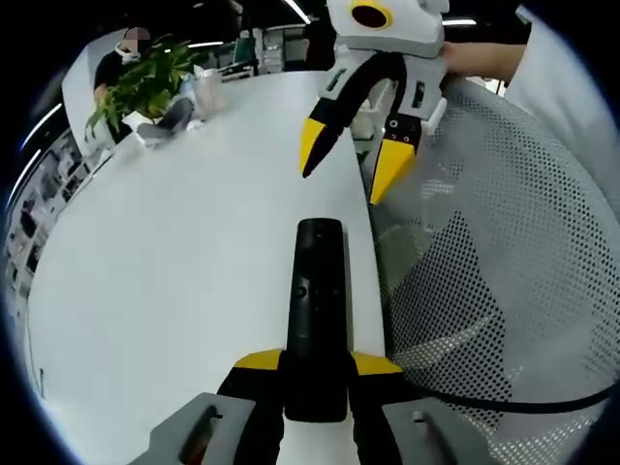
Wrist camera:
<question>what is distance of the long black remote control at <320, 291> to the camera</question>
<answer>About 12.7 cm</answer>
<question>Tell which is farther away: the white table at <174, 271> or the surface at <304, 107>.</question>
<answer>The surface at <304, 107></answer>
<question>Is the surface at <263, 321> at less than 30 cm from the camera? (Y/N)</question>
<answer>Y</answer>
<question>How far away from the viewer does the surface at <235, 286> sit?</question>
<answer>About 15.4 cm</answer>
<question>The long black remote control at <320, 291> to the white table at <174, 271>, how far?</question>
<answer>About 14.3 cm</answer>
